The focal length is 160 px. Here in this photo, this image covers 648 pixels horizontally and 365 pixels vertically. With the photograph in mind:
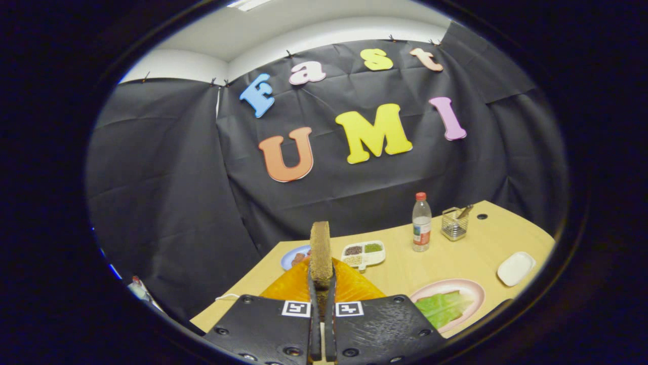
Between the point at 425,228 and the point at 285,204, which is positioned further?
the point at 285,204

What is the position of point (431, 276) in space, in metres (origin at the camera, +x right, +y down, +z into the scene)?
(0.287, 0.293, 0.316)

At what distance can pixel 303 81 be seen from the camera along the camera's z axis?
2.625ft

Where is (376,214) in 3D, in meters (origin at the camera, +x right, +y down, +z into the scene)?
(0.253, 0.179, 0.832)

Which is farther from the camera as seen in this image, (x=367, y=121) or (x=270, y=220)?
(x=270, y=220)

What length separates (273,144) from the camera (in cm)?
86.9

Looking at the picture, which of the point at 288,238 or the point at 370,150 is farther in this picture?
the point at 288,238

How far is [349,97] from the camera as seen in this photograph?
0.781m

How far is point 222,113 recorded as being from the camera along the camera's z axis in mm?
853

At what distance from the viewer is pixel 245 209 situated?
89.3 cm

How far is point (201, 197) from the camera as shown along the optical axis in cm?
67.1

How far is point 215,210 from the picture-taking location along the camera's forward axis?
2.417 ft

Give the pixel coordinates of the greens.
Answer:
(442, 308)

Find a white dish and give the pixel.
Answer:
(516, 267)

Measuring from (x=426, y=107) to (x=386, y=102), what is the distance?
0.799 feet

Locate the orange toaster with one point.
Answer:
[349, 286]

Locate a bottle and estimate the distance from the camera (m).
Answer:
(420, 222), 0.445 m

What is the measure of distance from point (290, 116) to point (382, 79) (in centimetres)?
60.9

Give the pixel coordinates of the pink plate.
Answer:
[468,288]

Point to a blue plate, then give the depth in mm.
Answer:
[286,259], 588 mm

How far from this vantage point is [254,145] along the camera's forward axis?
0.898m

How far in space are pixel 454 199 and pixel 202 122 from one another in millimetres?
1654

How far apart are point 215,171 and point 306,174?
1.829 ft
